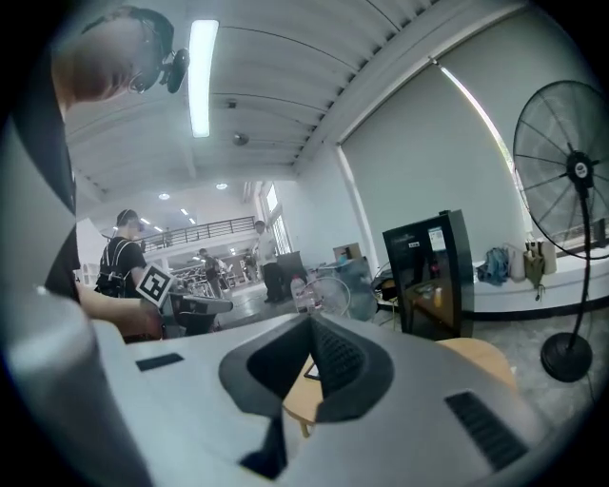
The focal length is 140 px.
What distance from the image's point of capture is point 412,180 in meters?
1.319

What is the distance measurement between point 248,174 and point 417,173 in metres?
2.636

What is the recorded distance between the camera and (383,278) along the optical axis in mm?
1369

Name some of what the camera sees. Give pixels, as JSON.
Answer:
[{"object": "tabletop", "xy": [481, 360]}]

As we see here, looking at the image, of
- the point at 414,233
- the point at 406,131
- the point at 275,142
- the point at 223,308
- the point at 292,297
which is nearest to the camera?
the point at 223,308

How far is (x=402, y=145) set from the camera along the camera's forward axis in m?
1.285

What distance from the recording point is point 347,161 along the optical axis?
2.052 metres

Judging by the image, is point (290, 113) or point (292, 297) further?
point (292, 297)

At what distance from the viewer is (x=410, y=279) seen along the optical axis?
2.262ft

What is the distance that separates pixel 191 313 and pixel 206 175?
271.5 cm

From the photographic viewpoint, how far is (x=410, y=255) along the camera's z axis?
67.2cm

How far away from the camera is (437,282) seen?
551mm

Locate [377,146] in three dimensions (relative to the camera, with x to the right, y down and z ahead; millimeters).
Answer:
(874, -1225, 1569)

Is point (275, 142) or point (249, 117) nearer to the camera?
point (249, 117)

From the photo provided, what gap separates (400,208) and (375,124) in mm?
1178

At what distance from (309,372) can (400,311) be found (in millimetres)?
642

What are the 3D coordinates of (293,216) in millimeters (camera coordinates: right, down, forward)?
(-428, -632, 3644)

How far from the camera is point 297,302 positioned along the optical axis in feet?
7.561
